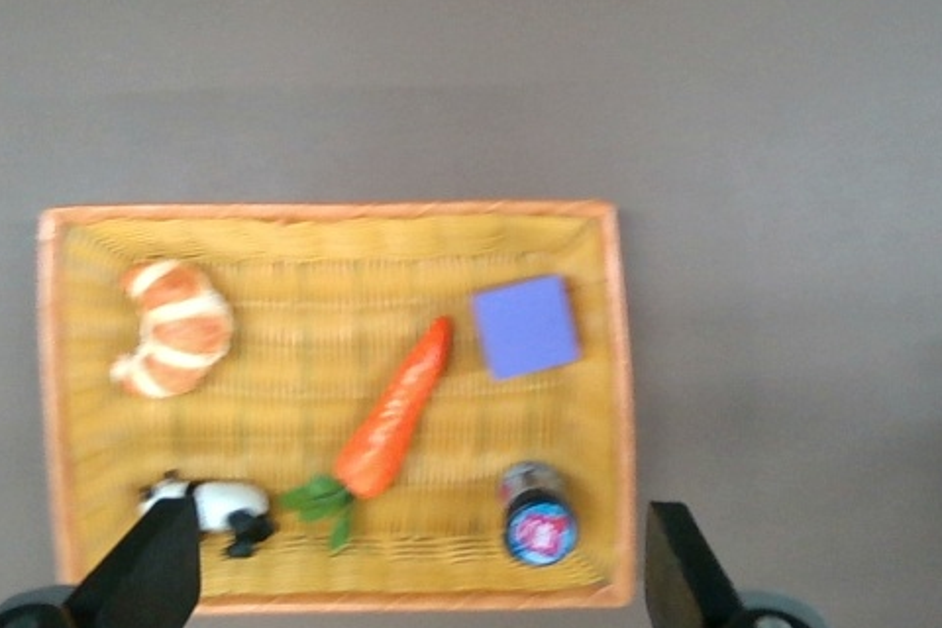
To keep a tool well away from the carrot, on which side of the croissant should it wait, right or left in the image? left
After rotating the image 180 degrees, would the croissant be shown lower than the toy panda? yes
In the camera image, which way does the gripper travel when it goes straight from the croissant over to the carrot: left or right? right
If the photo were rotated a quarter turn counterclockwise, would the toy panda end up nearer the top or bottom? bottom
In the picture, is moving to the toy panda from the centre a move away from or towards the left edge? towards
